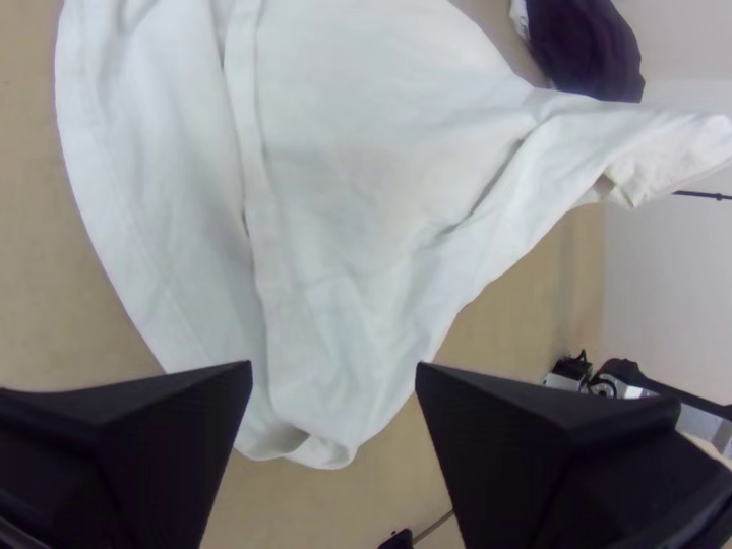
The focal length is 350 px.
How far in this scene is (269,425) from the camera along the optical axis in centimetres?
20.6

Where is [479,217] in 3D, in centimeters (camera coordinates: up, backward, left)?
(4.4, -26.0, -8.8)

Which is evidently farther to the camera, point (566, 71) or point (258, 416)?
point (566, 71)

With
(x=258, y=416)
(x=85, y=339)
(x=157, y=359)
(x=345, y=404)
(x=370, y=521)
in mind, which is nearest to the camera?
(x=85, y=339)

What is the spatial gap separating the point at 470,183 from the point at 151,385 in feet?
0.828

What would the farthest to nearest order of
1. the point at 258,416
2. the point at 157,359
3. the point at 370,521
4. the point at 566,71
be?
1. the point at 566,71
2. the point at 370,521
3. the point at 258,416
4. the point at 157,359

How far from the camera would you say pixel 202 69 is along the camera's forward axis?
0.519ft

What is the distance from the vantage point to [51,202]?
12.1 centimetres

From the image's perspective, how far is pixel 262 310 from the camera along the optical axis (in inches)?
7.87

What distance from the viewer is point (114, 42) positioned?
12.4cm

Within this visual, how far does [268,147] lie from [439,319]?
0.580 ft

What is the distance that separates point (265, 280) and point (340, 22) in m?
0.190

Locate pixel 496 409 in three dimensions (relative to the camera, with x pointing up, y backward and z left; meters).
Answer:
(-0.027, -0.064, -0.027)

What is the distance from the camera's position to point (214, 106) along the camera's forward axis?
0.166 m

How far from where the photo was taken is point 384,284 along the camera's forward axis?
0.250m

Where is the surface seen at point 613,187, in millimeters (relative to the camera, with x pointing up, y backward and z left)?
(86, -276, -247)

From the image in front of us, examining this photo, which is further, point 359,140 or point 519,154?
point 519,154

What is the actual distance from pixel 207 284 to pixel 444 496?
368mm

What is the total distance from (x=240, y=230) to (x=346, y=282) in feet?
0.259

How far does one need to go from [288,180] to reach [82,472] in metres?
0.188

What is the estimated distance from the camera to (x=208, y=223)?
0.174 m

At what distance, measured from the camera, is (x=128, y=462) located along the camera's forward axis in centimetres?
4.2
